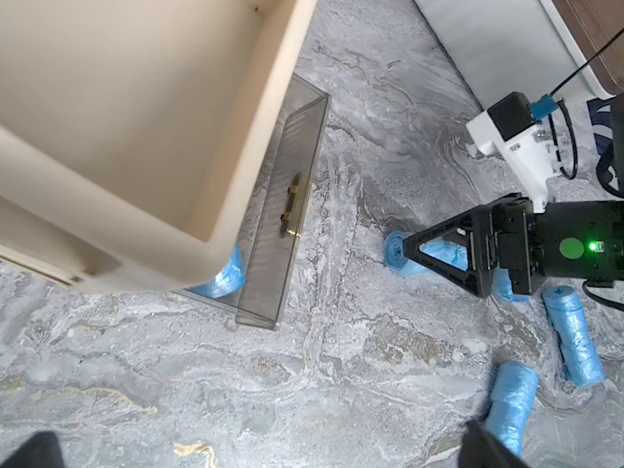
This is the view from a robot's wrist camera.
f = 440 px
Estimate the camera's range to point (358, 18). I need it in cm. Roughly is fine. Tell me briefly.
Close to 50 cm.
Estimate the camera's range to point (420, 297). I need it in cm. Roughly is fine. Tell me briefly.
Close to 49 cm.
Estimate the camera's range to point (387, 383). I need it in cm. Roughly is fine. Tell me briefly.
Close to 45 cm.
Estimate the camera's range to point (561, 350). I need it in cm. Roughly is fine. Tell me briefly.
Close to 61 cm.
Estimate the camera's range to point (252, 403). I need it in cm. Roughly is fine. Tell me briefly.
Close to 38 cm.
Estimate the camera's range to point (540, 455). I need it in cm. Roughly is fine. Tell me briefly.
Close to 56 cm.
Point (358, 18) to point (319, 275), how far? I need it in cm. Roughly is fine. Answer in a sentence.
It's about 28 cm.
Not the pixel distance, the real one: how far is point (387, 383) from point (252, 403)? I need it in cm. Roughly is fine. Answer in a sentence.
I get 15 cm.
